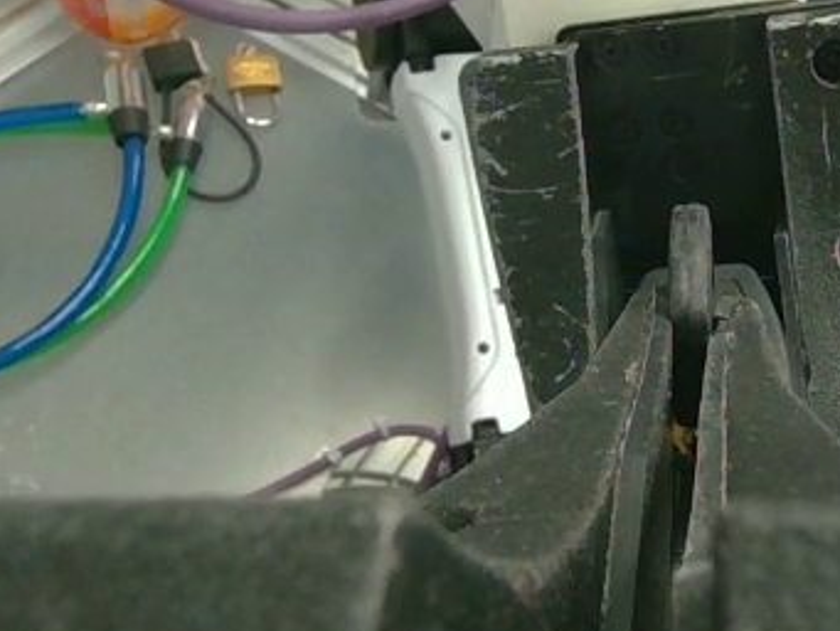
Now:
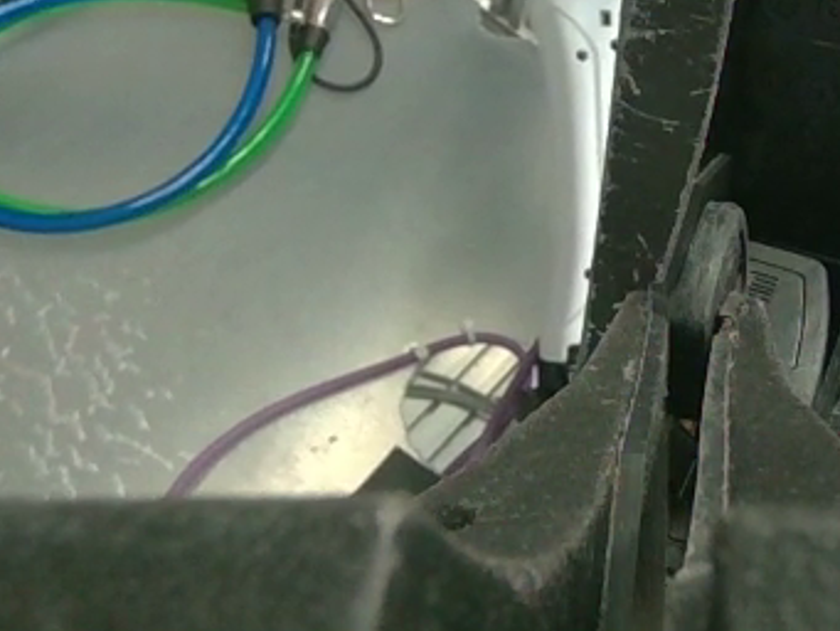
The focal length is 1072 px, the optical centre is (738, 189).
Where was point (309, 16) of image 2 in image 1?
[177, 129]
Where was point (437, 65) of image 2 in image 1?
[316, 160]
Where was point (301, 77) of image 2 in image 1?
[176, 193]
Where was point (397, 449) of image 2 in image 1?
hidden
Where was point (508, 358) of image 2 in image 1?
[425, 444]
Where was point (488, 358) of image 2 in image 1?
[408, 446]
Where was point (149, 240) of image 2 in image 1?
[30, 384]
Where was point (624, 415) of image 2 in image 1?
on the gripper
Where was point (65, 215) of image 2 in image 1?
out of view
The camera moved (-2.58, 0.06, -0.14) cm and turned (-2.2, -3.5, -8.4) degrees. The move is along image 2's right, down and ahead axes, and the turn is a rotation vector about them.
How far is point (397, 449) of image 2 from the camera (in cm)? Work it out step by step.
Same point in image 1: hidden, so can't triangulate
Estimated depth ~ 61.3 cm
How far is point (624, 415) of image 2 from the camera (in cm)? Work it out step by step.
Same point in image 1: it moves with the camera, so can't triangulate
Estimated depth ~ 9.9 cm
